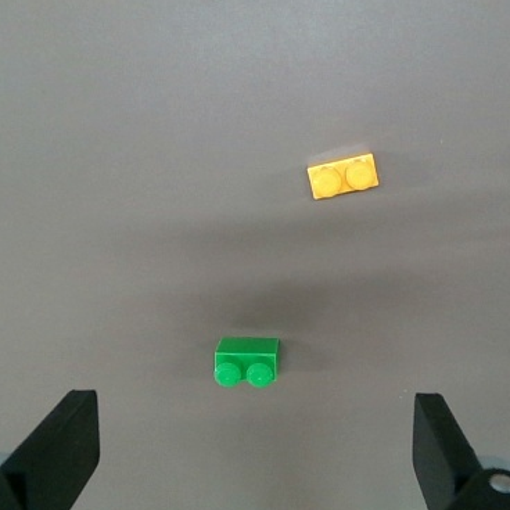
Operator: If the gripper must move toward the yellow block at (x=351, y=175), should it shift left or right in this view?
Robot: right
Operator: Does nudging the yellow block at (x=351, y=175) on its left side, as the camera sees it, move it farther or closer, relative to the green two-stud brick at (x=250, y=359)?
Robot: farther
